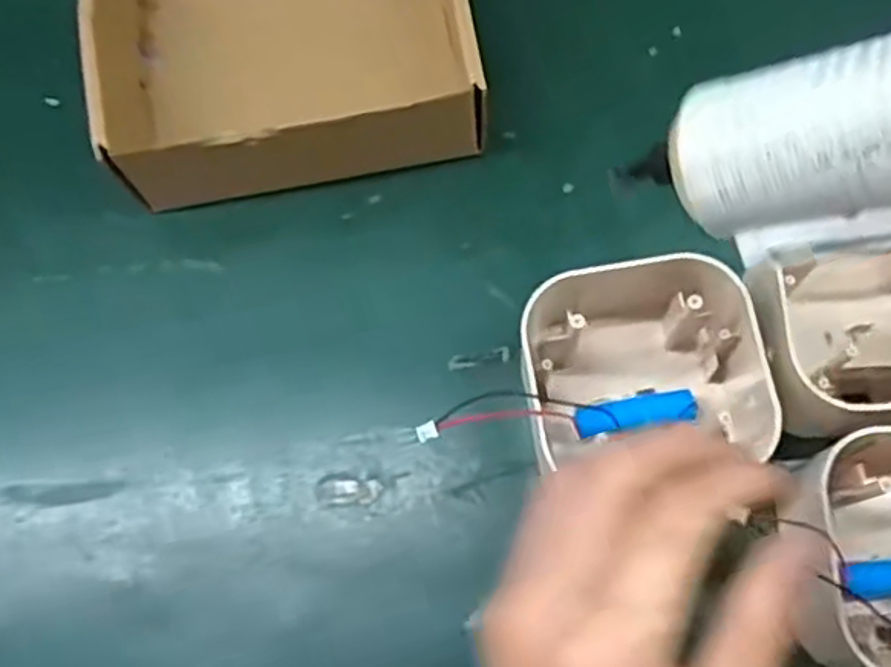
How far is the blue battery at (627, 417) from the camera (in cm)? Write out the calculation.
Opposite edges: (572, 422), (697, 400)
True size ≈ 5.4 cm
Size in the image = sqrt((697 - 572)^2 + (422 - 400)^2) = 127 px
Focal length ≈ 880 px
Distance from the camera = focal length * true size / size in the image = 880 * 5.4 / 127 = 37.4 cm
